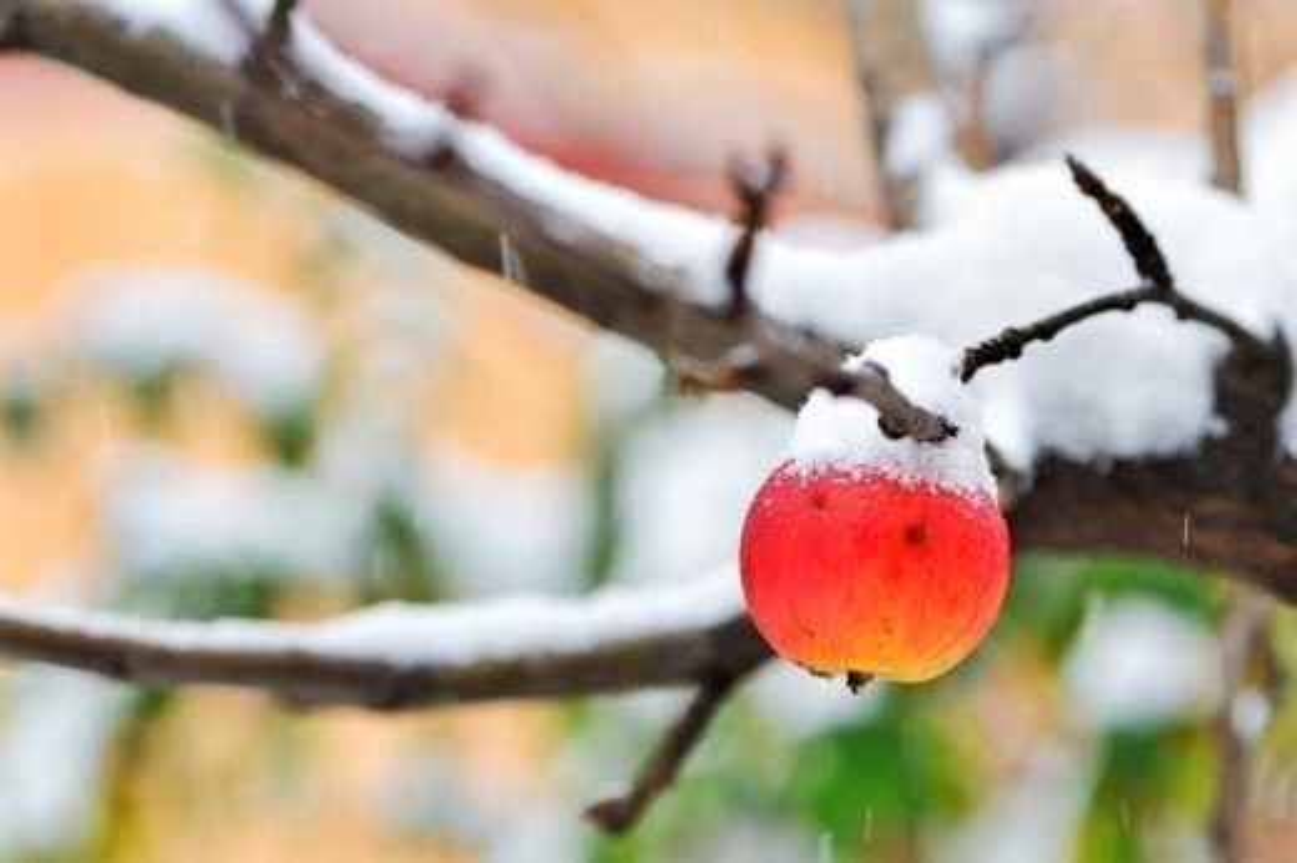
estimated width of the apple on branch located at (879, 530) = 56 millimetres.
measured depth of the bare twig located at (1113, 300) = 729 millimetres.
